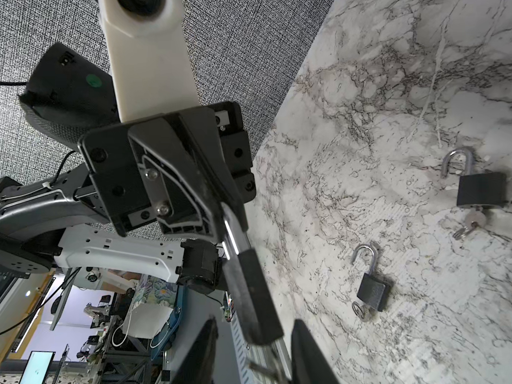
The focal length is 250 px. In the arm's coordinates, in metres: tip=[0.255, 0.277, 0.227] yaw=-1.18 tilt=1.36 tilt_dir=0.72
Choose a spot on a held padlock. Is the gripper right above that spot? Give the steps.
Held padlock: pixel (253, 294)
Going straight down, the gripper lands at: (490, 373)
Offset right in the image ≈ 0.018 m, after correcting for the viewing angle (in raw pixels, the point is left of the landing spot)
Offset up in the image ≈ 0.005 m
Image right, in the arm's axes = (cos(yaw), sin(yaw)) = (cos(-1.18), sin(-1.18)) = (0.381, -0.925)
Image up, in the arm's axes = (-sin(yaw), cos(yaw)) = (0.925, 0.381)
Move = offset right · image right + offset up · image up = 0.018 · (0.381, -0.925) + 0.005 · (0.925, 0.381) = (0.011, -0.015) m
Target = tip + move = (0.255, 0.277) + (0.011, -0.015) = (0.266, 0.262) m
Distance to move = √(0.011² + (-0.015)²) = 0.019 m
Lined up (within 0.02 m)? 0.019 < 0.02, so yes
